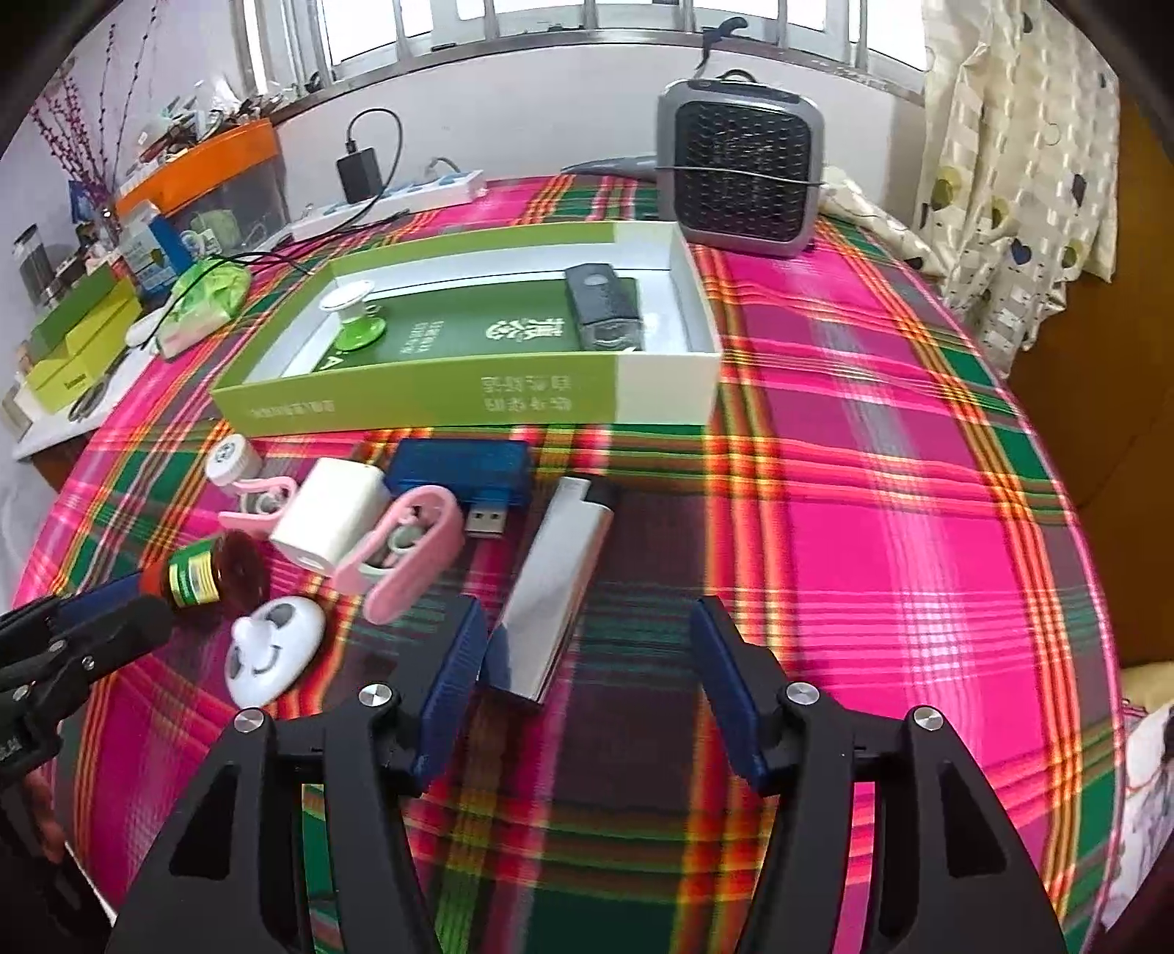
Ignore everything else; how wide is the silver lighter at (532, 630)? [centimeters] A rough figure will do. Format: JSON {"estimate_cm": 2}
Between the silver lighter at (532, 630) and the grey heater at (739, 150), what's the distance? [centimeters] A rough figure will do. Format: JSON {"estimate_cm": 30}
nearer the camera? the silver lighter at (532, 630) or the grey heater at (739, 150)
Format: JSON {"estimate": "silver lighter"}
